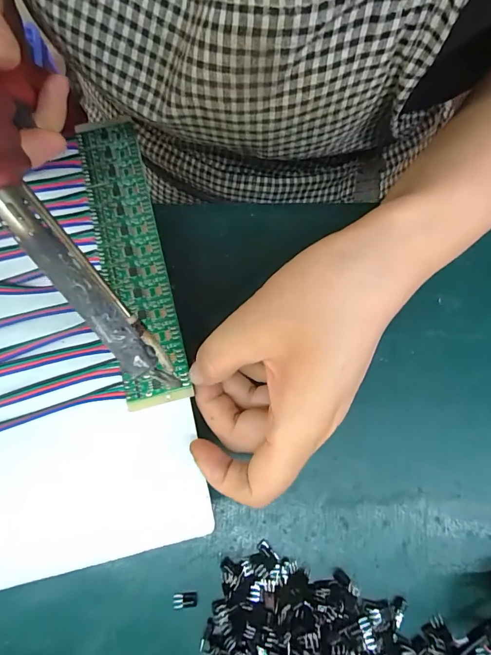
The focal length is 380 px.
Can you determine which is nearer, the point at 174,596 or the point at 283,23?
the point at 283,23

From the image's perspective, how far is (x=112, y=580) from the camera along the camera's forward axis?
7.94 inches

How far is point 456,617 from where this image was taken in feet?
0.639

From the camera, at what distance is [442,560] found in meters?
0.203

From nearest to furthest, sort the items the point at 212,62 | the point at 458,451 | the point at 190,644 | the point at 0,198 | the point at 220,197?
the point at 0,198, the point at 212,62, the point at 190,644, the point at 458,451, the point at 220,197

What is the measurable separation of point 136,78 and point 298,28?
0.278ft

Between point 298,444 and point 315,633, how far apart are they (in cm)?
10.9

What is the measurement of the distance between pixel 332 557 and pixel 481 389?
12.7cm

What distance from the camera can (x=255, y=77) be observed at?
6.29 inches

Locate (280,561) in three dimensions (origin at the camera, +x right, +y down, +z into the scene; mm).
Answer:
(18, 123, 201)

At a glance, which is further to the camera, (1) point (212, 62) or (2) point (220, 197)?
(2) point (220, 197)

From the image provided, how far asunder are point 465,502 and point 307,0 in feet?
0.789

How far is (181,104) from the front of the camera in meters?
0.178

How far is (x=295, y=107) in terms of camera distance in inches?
6.92

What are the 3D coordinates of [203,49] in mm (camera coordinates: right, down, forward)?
(-17, -113, 157)

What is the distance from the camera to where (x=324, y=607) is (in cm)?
19.1

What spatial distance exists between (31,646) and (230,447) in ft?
0.483

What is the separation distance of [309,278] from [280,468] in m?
0.074

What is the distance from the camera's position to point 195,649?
19.4 cm

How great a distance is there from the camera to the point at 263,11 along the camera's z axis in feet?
0.457

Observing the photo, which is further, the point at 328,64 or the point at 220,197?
the point at 220,197

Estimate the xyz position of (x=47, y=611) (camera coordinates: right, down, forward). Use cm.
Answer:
(-10.1, 14.5, 19.6)

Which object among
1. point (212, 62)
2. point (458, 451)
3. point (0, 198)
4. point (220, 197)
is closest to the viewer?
point (0, 198)
